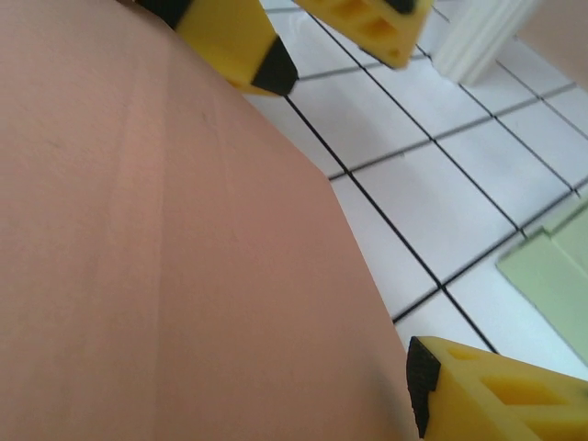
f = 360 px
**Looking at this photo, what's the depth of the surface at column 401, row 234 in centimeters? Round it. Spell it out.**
twenty-four centimetres

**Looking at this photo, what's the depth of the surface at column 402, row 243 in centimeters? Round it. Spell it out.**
twenty-four centimetres

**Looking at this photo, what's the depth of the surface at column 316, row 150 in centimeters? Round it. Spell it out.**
twenty-six centimetres

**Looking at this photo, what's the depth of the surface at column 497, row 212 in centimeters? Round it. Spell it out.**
twenty-eight centimetres

